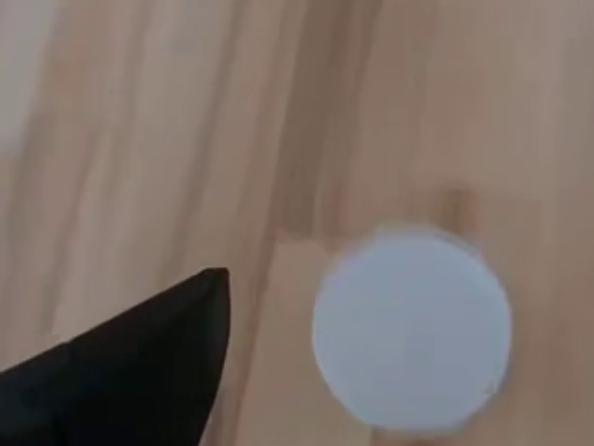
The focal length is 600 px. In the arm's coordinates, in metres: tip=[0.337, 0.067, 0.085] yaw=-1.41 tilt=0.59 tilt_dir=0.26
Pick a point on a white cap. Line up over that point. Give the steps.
White cap: pixel (414, 311)
Spot straight below the gripper: (432, 311)
Error right in the image ≈ -0.004 m
Error up in the image ≈ 0.001 m
Image right, in the arm's axes = (cos(yaw), sin(yaw)) = (cos(-1.41), sin(-1.41)) = (0.160, -0.987)
Image up, in the arm's axes = (-sin(yaw), cos(yaw)) = (0.987, 0.160)
Move = error right × image right + error up × image up = -0.004 × (0.160, -0.987) + 0.001 × (0.987, 0.160) = (0.000, 0.004) m
Goal = tip + move = (0.337, 0.067) + (0.000, 0.004) = (0.337, 0.071) m
Distance to move = √(0.000² + 0.004²) = 0.004 m
Lined up before the move (within 0.02 m)? 0.004 < 0.02, so yes
